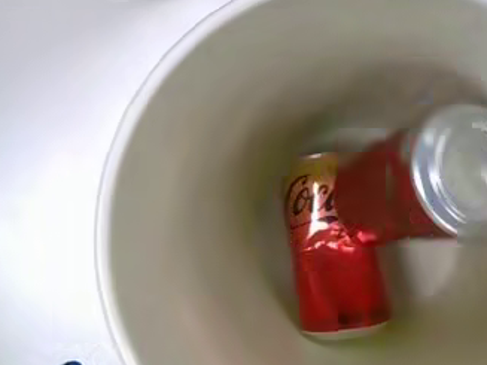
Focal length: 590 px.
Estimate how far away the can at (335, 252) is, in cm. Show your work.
Physical size: about 12.0 cm
Edges: (321, 154), (348, 336)
Size in the image = sqrt((348 - 321)^2 + (336 - 154)^2) = 184 px
Distance from the camera = focal length * physical size / size in the image = 590 * 12.0 / 184 = 38.5 cm
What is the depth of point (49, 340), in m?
0.475
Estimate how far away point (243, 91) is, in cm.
29.2
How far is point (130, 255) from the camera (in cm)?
24.5
